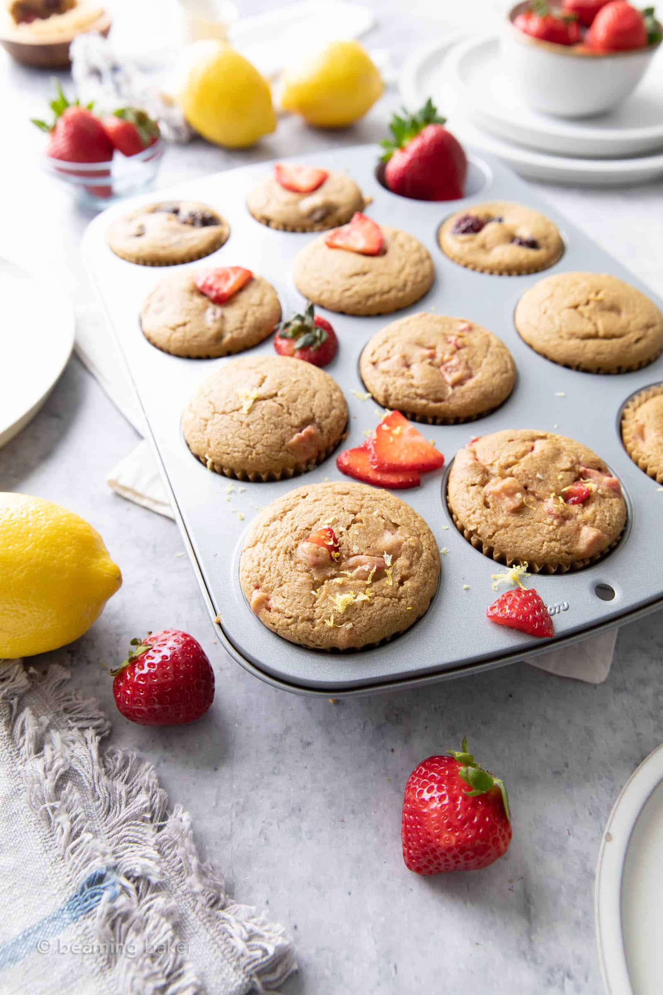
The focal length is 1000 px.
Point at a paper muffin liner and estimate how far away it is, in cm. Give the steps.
Pixel: (531, 564)
Edge pixels: (457, 528), (602, 558)
Size in the image = √((602 − 457)² + (558 − 528)²) = 148 px
Physical size ≈ 6.0 cm
Distance from the camera = focal length × physical size ÷ size in the image = 1000 × 6.0 ÷ 148 = 40.5 cm
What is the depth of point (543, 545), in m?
0.399
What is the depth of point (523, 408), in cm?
45.5
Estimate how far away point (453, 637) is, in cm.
37.6
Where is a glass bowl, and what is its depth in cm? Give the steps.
Pixel: (108, 175)
Edge pixels: (51, 175), (158, 168)
Size in the image = √((158 − 51)² + (175 − 168)²) = 107 px
Physical size ≈ 6.4 cm
Distance from the camera = focal length × physical size ÷ size in the image = 1000 × 6.4 ÷ 107 = 59.8 cm
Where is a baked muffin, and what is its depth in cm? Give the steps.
Pixel: (339, 565)
Edge pixels: (240, 569), (439, 563)
Size in the image = √((439 − 240)² + (569 − 563)²) = 199 px
Physical size ≈ 7.7 cm
Distance from the camera = focal length × physical size ÷ size in the image = 1000 × 7.7 ÷ 199 = 38.7 cm
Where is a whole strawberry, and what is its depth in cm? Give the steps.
Pixel: (453, 815)
Edge pixels: (446, 871), (463, 739)
Size in the image = √((463 − 446)² + (871 − 739)²) = 133 px
Physical size ≈ 4.6 cm
Distance from the camera = focal length × physical size ÷ size in the image = 1000 × 4.6 ÷ 133 = 34.6 cm
